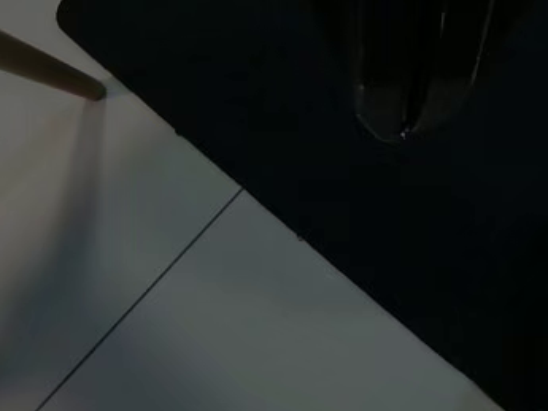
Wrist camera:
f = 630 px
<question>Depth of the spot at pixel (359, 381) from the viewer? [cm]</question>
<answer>Approximately 62.7 centimetres.</answer>
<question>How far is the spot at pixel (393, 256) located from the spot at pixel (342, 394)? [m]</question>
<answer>Approximately 0.148 metres.</answer>
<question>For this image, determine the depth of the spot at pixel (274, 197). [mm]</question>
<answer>Approximately 711 millimetres.</answer>
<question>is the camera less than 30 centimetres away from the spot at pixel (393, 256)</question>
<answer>Nope.</answer>
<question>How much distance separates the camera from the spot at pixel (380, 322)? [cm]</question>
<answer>Approximately 63.3 centimetres.</answer>
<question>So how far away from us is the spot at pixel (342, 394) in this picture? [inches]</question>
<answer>Approximately 24.7 inches.</answer>
